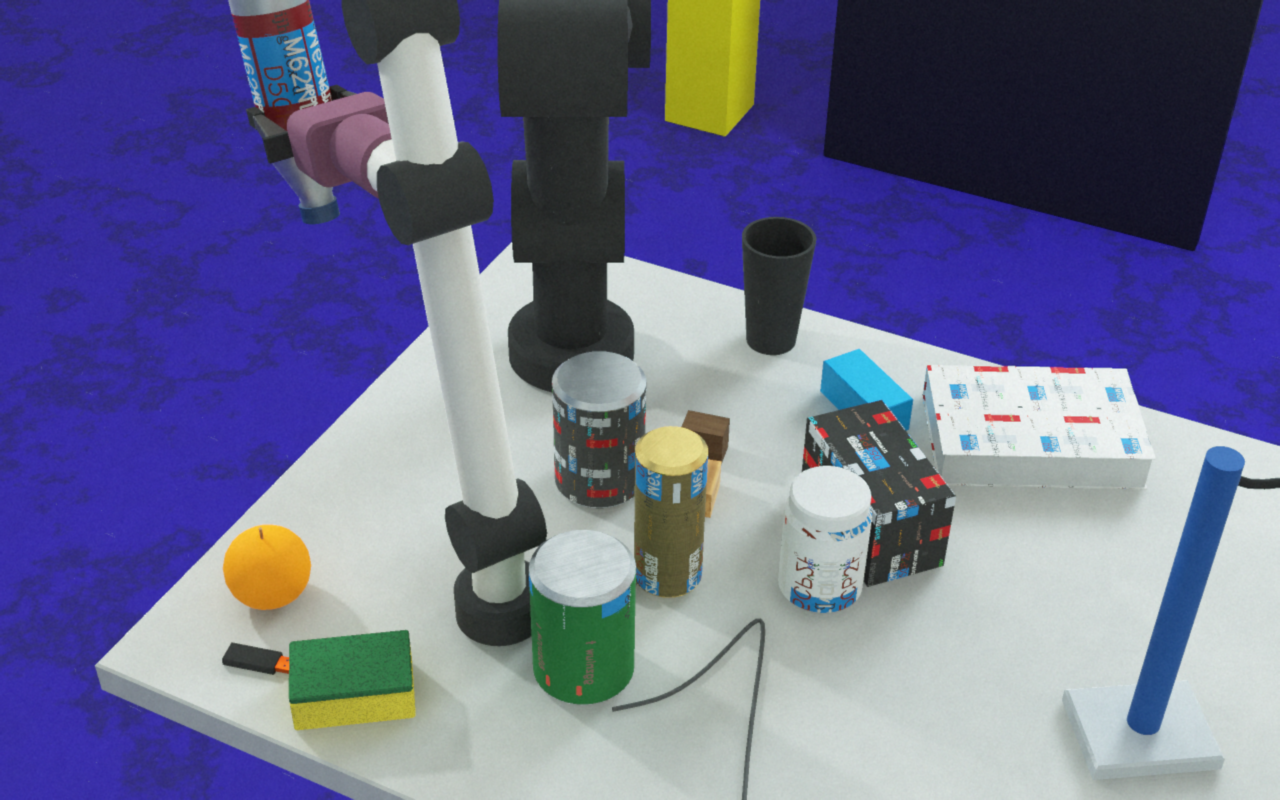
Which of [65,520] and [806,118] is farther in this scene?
[806,118]

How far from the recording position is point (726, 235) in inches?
118.02

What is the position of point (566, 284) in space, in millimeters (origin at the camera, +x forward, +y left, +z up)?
(1430, 62, 98)

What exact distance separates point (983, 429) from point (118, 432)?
158.8cm

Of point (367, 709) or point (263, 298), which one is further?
point (263, 298)

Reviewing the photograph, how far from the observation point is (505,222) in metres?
3.021

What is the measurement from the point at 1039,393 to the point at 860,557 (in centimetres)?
28.2

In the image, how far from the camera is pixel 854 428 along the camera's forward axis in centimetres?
133.2

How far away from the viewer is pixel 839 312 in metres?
2.824

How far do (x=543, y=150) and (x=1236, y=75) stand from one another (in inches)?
71.82

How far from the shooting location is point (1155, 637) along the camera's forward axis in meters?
1.124

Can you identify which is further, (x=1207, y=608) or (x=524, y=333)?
(x=524, y=333)

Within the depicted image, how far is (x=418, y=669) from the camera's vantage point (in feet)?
4.046

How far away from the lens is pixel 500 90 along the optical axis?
3.991ft

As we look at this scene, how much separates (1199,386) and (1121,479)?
1.387 m

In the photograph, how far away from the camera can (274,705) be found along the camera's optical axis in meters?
1.205

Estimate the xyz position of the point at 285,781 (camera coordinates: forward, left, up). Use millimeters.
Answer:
(2064, 434, -467)
